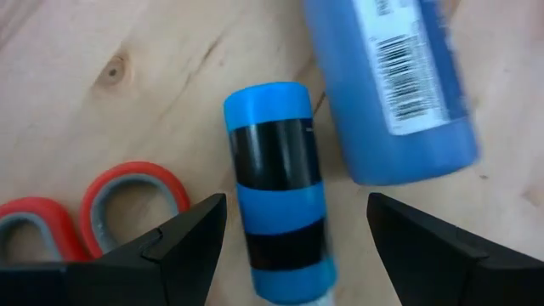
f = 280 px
(1) Give the lateral move that would center the gripper on the small blue bottle at pixel <395, 93>. Answer in mm. Just the number. Positive means right.
Solution: 29
(2) Teleop question: on the wrist feed, do I drive up or down to aim at the small blue bottle at pixel <395, 93>?
Solution: up
(3) Along the viewing direction, how far away is the small blue bottle at pixel <395, 93>? Answer in mm. Just the number.
Solution: 87
